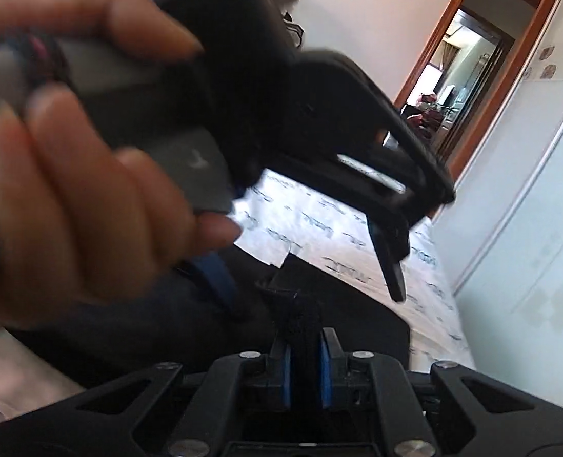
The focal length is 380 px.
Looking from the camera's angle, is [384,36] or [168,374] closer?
[168,374]

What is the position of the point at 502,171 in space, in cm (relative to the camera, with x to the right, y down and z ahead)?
(69.9, -19.3, 106.1)

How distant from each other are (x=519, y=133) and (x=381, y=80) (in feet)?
5.419

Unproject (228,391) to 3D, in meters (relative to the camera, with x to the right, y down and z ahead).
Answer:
(-0.011, 0.034, 0.075)

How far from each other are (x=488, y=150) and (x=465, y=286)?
0.706m

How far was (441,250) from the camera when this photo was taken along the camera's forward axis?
4.254ft

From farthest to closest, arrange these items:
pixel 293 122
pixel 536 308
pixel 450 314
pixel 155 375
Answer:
pixel 536 308 → pixel 450 314 → pixel 293 122 → pixel 155 375

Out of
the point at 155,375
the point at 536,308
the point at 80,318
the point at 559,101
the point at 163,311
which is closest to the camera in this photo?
the point at 155,375

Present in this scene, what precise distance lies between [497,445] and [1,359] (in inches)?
7.81

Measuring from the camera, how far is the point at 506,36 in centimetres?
320.2

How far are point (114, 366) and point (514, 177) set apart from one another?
109.6cm

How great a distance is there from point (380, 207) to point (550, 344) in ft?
1.749

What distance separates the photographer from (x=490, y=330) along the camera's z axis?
2.244 ft

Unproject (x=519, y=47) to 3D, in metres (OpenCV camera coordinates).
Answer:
(1.031, -0.827, 1.311)

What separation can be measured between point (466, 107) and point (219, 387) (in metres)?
4.600

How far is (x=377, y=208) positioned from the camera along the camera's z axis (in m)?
0.159

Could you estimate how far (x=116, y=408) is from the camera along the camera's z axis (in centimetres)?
7.1

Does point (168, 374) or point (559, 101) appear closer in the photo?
point (168, 374)

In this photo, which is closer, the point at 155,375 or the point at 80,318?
the point at 155,375

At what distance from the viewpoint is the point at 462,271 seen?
981mm

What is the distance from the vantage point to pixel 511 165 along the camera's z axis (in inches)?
39.57

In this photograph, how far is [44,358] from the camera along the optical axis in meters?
0.154

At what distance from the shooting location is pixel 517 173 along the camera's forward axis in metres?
0.931
